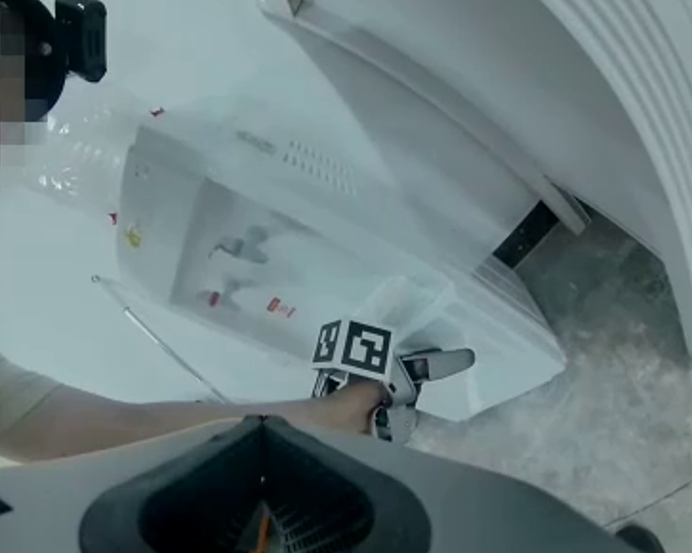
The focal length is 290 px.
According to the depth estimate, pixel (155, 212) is 31 centimeters from the camera.
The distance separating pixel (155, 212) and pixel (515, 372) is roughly 73 centimeters.
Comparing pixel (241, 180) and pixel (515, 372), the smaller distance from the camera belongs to pixel (241, 180).
